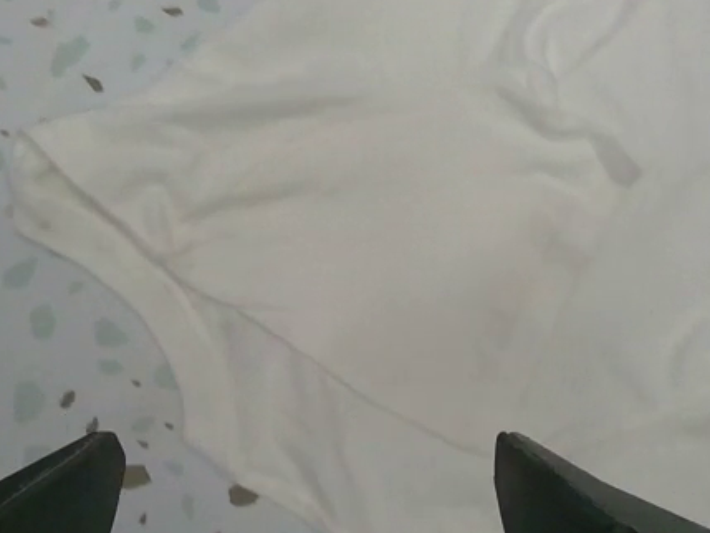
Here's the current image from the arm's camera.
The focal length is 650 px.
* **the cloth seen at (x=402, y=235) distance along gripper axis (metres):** 0.19
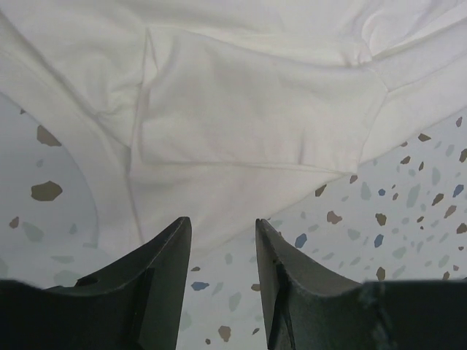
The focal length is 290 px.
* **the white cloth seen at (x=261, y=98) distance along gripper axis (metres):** 0.12
